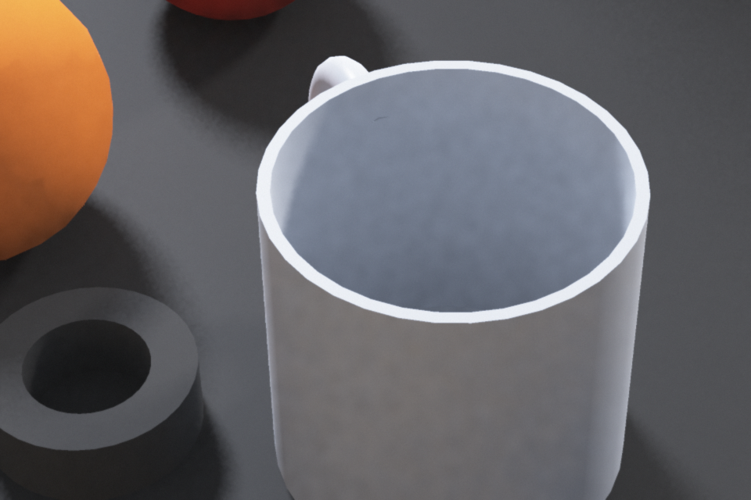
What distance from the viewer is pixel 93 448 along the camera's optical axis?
48.2 centimetres

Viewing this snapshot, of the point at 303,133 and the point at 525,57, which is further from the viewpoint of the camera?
the point at 525,57

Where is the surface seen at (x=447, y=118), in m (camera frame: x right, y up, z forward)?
(0.018, 0.032, 0.491)

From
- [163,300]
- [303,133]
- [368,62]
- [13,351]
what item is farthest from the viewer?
[368,62]

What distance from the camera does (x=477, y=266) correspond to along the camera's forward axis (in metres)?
0.524

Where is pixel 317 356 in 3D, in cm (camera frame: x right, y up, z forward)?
(-1.3, -2.3, 44.4)

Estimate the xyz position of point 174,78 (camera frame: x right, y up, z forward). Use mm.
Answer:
(-61, 52, 613)

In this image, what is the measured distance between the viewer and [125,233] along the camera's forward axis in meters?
0.564

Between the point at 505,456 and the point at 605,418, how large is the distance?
30 millimetres

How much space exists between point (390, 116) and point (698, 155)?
0.132 m

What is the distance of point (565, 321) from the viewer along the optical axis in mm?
428

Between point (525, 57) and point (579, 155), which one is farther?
point (525, 57)

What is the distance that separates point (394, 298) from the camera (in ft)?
1.741

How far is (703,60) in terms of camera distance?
61.6 centimetres

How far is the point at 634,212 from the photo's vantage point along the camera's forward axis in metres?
0.443

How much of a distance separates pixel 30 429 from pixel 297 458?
2.56 inches

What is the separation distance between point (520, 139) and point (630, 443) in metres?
0.082

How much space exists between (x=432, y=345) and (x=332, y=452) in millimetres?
52

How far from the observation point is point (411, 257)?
1.713 ft

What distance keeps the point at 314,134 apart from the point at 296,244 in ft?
0.097

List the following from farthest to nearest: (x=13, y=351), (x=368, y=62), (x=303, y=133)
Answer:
(x=368, y=62)
(x=13, y=351)
(x=303, y=133)

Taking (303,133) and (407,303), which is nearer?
(303,133)

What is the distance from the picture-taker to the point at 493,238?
1.694 feet
